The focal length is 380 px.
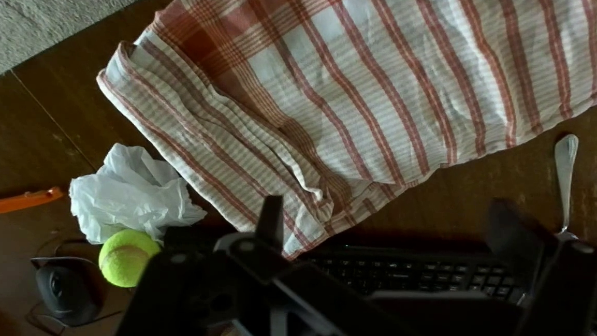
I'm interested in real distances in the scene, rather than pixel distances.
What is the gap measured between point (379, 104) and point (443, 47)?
71 mm

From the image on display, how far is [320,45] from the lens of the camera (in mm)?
321

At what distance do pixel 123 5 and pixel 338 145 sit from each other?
3.058 feet

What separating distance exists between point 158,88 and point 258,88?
8.6 centimetres

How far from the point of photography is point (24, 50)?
110.8cm

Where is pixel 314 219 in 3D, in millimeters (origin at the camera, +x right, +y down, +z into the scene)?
(16, 52, 382)

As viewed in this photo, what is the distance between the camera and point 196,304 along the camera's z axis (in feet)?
0.35

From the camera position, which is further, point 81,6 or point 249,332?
point 81,6

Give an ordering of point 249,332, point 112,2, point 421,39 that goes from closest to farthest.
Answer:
1. point 249,332
2. point 421,39
3. point 112,2

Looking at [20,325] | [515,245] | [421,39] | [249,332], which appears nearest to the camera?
[249,332]

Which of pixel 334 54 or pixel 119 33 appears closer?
pixel 334 54

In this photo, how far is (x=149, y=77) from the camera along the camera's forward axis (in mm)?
328

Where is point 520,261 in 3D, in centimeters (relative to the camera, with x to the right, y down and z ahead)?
(7.8, 3.3, 13.1)

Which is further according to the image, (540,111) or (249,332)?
(540,111)

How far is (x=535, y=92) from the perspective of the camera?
0.33 metres

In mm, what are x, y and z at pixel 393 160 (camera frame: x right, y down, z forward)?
(92, -8, 367)

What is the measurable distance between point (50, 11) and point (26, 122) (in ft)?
2.81

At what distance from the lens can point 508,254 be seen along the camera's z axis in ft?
0.46

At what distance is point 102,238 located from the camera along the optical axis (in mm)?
433

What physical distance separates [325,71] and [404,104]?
78 millimetres

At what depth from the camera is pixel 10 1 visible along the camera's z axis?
104.6cm

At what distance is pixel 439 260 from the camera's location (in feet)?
1.46

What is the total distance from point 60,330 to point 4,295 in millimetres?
88
